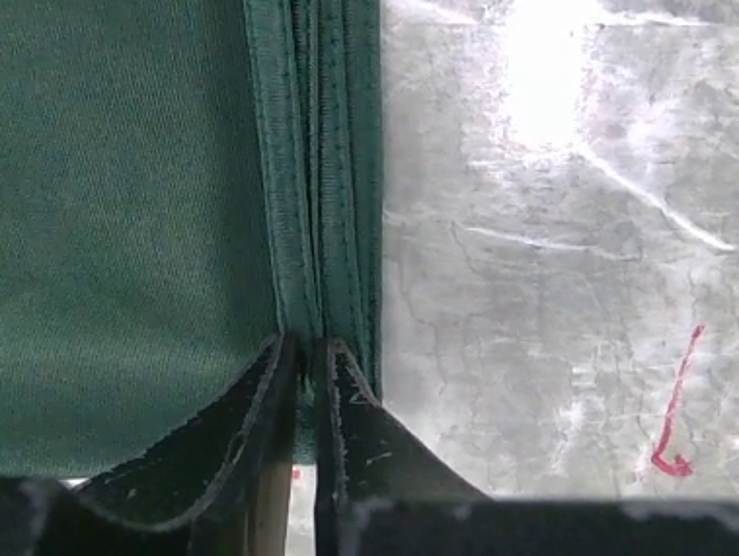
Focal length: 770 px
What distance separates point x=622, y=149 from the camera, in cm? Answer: 13.4cm
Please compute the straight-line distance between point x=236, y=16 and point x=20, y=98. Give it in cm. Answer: 4.2cm
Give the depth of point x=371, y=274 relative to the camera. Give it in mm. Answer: 147mm
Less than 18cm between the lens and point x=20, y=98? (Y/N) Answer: Y
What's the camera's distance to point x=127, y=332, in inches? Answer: 6.0in
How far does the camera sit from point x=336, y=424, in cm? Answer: 9.9cm
